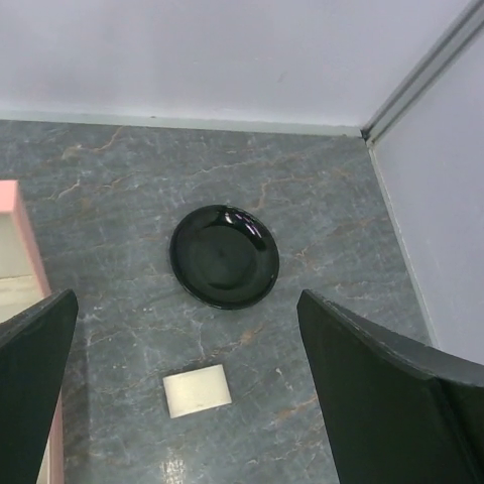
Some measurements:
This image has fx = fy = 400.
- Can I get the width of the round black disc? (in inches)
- Looks like 6 inches.
